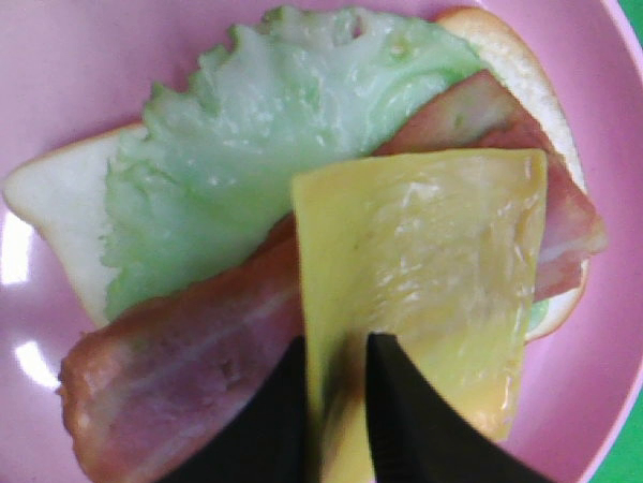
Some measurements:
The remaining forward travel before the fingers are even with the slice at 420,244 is 1 cm.
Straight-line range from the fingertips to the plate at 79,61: 10 cm.
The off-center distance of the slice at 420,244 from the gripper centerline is 2 cm to the right.
